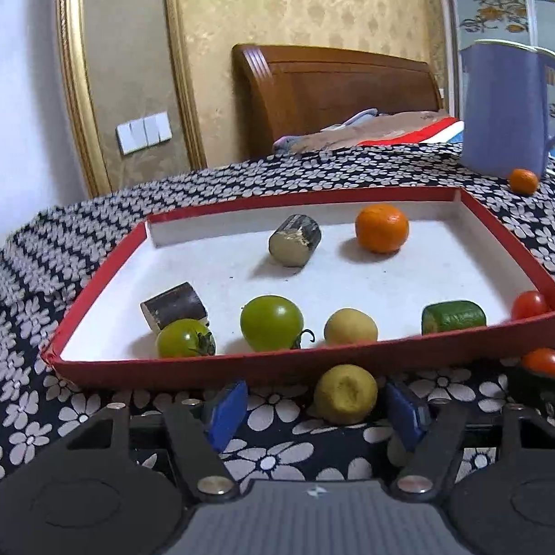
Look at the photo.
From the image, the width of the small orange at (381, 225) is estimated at 1.7 inches.
